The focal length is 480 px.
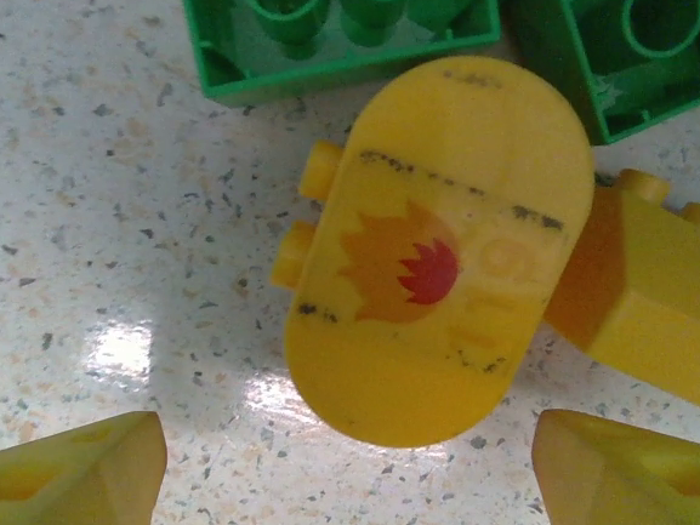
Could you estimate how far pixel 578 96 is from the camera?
79 mm

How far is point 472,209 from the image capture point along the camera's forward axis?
0.071 m

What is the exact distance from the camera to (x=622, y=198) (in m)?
0.086

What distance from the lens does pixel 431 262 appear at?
7.2 cm

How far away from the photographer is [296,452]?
0.114 m

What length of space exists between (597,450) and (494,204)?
0.041 metres

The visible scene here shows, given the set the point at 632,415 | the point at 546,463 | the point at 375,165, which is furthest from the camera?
the point at 632,415

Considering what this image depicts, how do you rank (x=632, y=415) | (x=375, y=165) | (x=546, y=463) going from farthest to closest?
(x=632, y=415)
(x=546, y=463)
(x=375, y=165)

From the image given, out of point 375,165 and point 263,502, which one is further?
point 263,502

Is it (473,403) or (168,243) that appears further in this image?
(168,243)

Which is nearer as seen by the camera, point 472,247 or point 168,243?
point 472,247

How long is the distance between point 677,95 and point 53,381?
0.462 ft

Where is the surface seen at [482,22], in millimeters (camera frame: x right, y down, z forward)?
(21, -39, 76)

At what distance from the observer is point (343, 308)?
2.89 inches

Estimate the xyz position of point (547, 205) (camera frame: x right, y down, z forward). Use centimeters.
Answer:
(2.9, -0.8, 7.1)

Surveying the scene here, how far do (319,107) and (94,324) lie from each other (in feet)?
0.229

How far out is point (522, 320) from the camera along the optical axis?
2.96 inches

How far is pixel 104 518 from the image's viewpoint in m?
0.071

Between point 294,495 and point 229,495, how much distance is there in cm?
1.6

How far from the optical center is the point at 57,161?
98 mm

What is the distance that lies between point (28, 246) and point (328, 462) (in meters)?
0.084

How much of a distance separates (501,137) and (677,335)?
0.143ft

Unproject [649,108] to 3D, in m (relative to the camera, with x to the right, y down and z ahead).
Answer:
(0.052, -0.027, 0.083)
